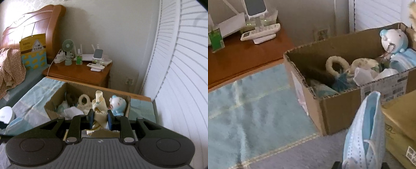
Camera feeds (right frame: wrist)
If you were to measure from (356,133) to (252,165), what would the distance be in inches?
7.74

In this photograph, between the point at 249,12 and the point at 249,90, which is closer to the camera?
the point at 249,90

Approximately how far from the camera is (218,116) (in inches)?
14.55

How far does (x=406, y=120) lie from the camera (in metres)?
0.219

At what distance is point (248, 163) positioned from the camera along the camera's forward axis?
0.926 ft

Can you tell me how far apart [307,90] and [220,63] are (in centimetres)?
46.8

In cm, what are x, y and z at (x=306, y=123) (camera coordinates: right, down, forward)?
(-0.8, 5.6, 32.4)

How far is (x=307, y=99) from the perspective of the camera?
29.0 cm

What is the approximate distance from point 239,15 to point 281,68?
496mm

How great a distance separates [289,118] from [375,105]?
207mm

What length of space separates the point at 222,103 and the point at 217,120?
42 mm

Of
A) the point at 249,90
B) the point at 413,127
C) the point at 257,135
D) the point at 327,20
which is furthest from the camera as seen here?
the point at 327,20

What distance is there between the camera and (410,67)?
33.1 cm

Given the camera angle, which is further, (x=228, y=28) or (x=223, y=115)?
(x=228, y=28)

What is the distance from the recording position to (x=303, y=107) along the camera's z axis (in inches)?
13.63

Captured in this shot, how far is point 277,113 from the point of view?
0.351 metres

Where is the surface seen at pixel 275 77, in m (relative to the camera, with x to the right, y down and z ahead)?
(-0.070, -0.014, 0.428)

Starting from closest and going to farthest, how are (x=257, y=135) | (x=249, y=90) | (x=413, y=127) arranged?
(x=413, y=127) < (x=257, y=135) < (x=249, y=90)

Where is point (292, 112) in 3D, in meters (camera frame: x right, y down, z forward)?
(-0.031, 0.042, 0.347)

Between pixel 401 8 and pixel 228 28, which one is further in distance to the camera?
pixel 228 28

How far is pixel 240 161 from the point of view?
28.7 cm

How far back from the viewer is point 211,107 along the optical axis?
394 mm

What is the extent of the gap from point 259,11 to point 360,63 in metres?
0.465
